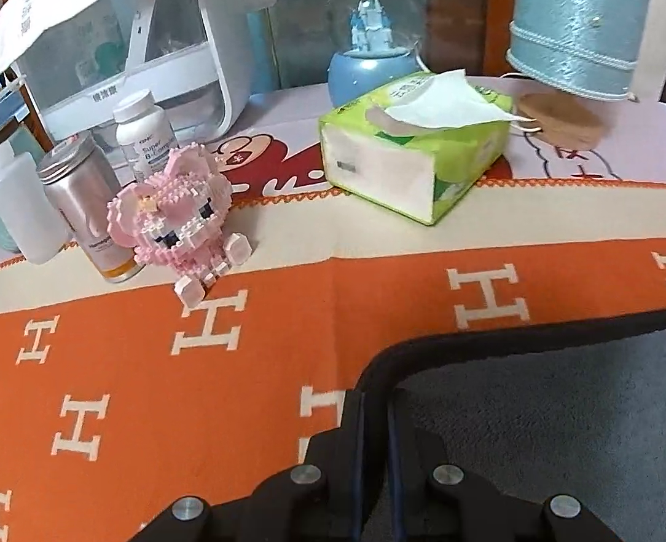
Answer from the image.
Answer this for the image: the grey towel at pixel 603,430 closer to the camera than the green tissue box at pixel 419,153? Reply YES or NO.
YES.
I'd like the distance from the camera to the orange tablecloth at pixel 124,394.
Around 20.1 cm.
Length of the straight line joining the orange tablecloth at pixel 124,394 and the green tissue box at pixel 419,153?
Around 23.3 cm.
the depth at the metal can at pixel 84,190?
Around 21.2 cm.
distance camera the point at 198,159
Around 22.0 cm.
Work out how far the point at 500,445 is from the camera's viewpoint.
Around 14.5 cm.
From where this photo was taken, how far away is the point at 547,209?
Around 25.6 cm.
